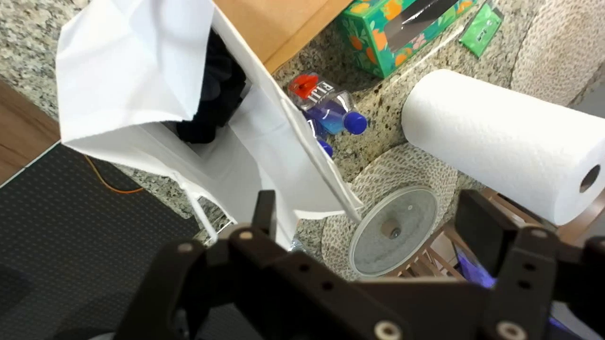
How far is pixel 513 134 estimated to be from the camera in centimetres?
47.2

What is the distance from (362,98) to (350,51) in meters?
0.10

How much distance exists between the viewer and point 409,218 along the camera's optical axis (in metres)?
0.79

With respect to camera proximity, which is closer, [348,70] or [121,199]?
[348,70]

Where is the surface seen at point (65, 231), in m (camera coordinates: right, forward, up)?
(-0.981, 1.422, -0.249)

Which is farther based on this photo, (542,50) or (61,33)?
(542,50)

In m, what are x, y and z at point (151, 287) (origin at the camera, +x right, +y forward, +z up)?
(-0.041, 0.092, -0.031)

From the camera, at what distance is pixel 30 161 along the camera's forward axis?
1255 mm

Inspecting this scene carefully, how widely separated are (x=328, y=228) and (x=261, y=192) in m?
0.55

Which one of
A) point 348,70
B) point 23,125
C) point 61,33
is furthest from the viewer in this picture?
point 23,125

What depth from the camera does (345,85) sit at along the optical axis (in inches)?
26.32

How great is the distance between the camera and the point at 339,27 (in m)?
0.61

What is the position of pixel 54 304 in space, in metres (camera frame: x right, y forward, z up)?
(-1.123, 1.558, -0.601)

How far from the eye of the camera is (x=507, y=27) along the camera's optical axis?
65.7 cm

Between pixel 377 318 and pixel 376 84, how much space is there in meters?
0.57

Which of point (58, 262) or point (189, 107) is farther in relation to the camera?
point (58, 262)

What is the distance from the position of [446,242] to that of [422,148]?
94.7 cm

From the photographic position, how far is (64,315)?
1.61m

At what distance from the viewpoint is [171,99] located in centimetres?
22.4

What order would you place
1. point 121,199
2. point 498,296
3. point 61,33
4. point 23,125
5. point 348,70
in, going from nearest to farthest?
point 498,296 < point 61,33 < point 348,70 < point 23,125 < point 121,199

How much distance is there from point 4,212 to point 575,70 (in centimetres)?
187.3

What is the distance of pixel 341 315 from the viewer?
7.4cm

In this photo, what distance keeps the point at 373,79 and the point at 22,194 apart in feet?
4.49
